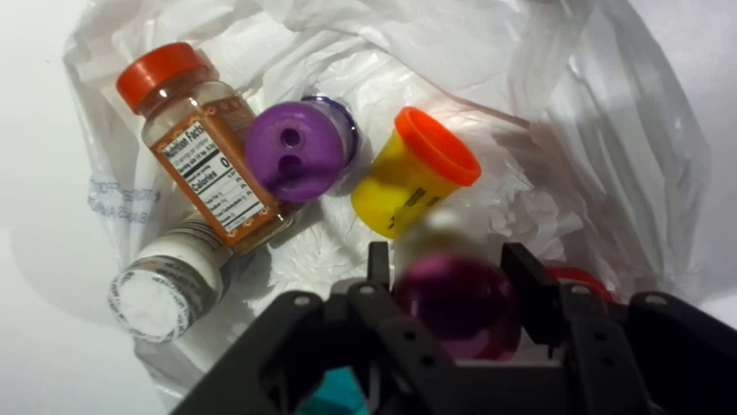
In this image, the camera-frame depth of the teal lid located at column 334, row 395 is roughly 0.242 meters.
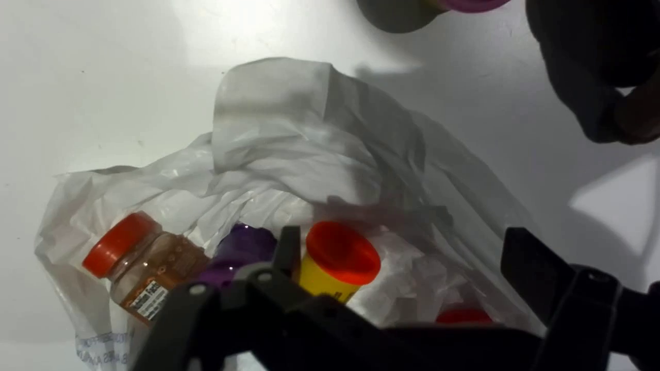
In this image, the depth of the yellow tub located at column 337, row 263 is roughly 0.230 meters.
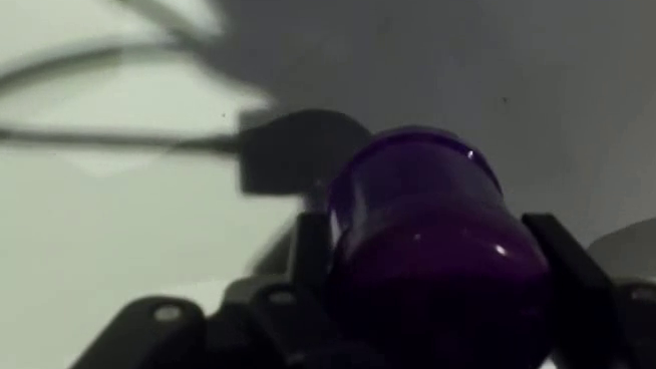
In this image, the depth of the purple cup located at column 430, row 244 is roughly 0.137 meters.
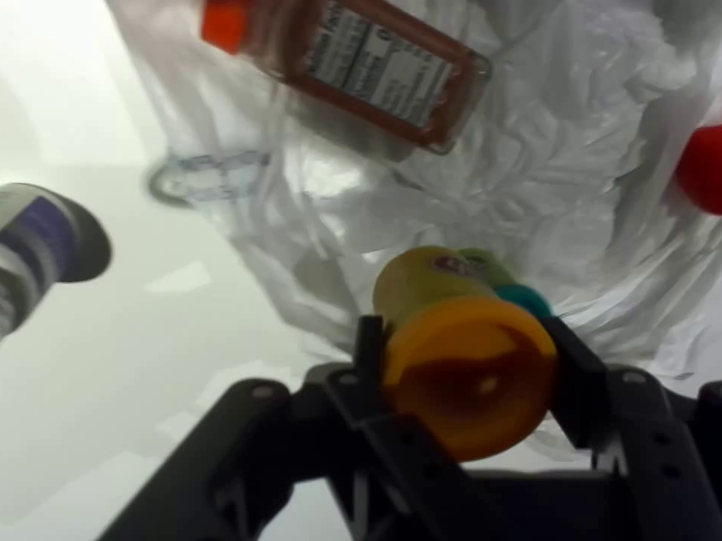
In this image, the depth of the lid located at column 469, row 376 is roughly 0.146 meters.
